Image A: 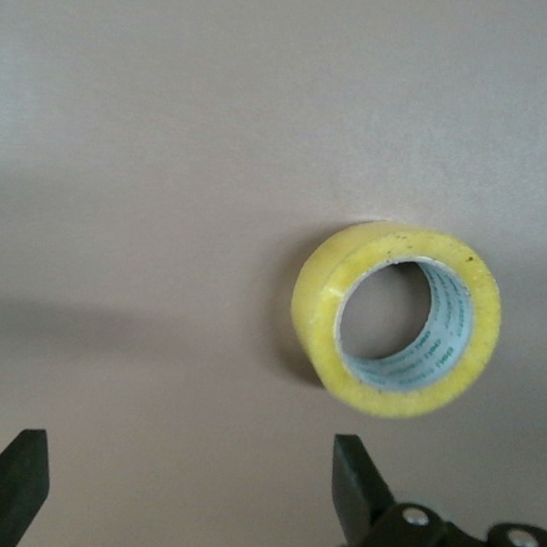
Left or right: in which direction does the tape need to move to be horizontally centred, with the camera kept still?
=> left
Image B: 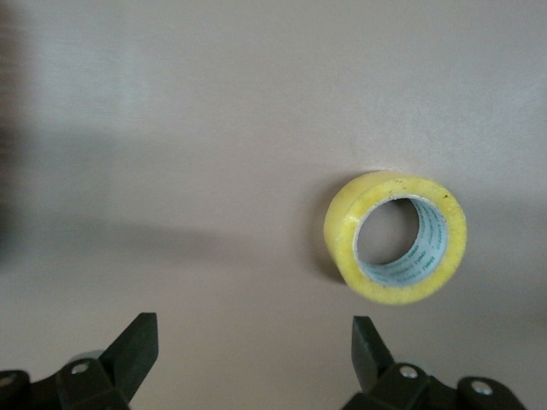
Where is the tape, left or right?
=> right
